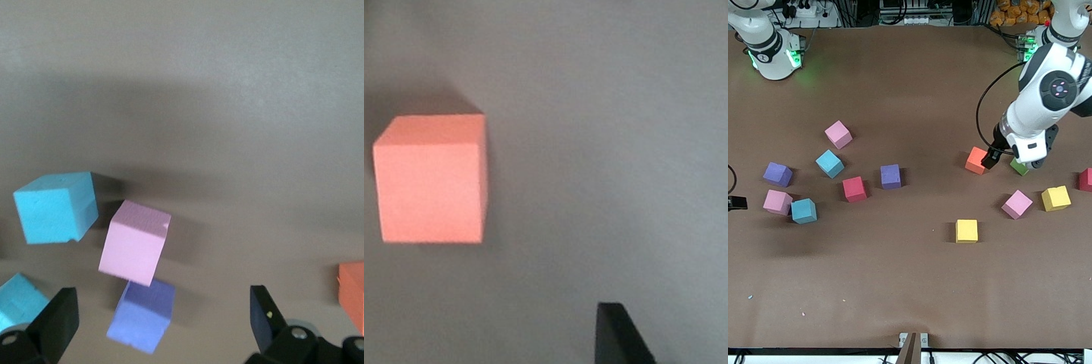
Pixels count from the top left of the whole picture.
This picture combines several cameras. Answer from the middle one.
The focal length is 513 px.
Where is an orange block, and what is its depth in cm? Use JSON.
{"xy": [433, 177], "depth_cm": 28.7}
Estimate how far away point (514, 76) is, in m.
0.33
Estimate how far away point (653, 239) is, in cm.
35.4
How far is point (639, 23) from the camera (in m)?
0.31
